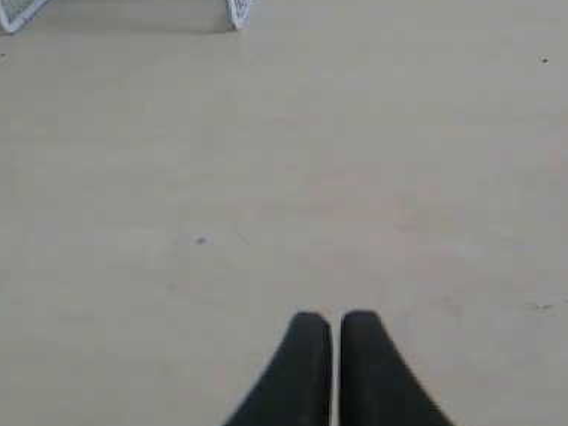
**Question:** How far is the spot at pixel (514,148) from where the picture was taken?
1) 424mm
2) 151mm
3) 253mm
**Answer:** 1) 424mm

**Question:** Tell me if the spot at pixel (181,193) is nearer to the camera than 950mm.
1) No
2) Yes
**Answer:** 2) Yes

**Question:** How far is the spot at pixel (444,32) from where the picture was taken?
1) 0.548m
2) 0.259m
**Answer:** 1) 0.548m

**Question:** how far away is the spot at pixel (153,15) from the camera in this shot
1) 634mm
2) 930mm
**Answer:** 1) 634mm

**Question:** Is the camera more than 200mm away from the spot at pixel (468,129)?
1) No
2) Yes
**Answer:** 2) Yes

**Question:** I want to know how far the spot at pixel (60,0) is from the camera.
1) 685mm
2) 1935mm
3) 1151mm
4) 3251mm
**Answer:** 1) 685mm

